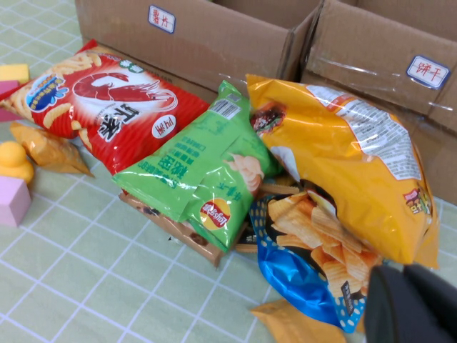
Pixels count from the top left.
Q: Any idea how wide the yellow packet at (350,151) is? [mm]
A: 104
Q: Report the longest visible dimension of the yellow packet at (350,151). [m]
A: 0.210
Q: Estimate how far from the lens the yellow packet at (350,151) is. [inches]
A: 14.8
